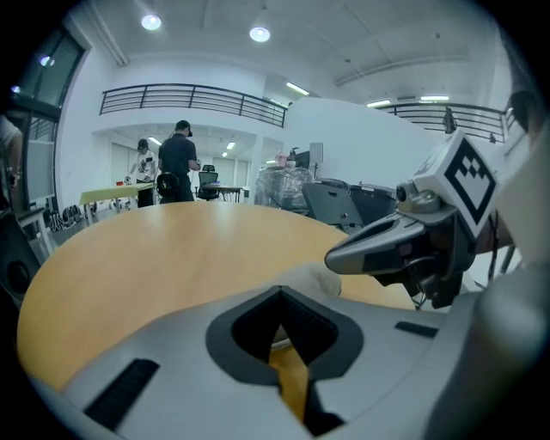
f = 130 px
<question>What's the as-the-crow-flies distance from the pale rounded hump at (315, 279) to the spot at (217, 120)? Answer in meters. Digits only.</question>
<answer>4.30</answer>
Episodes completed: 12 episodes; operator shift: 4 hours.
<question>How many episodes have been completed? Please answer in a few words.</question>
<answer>12 episodes</answer>
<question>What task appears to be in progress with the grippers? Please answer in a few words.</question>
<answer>Unclear; possibly handling a pale object</answer>
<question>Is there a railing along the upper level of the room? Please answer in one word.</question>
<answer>Yes</answer>
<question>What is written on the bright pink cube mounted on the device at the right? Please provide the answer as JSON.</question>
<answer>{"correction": "The cube is not pink; it is white, and it bears a black-and-white square marker pattern."}</answer>
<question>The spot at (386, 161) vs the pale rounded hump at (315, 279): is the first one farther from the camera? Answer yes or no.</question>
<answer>Yes.</answer>
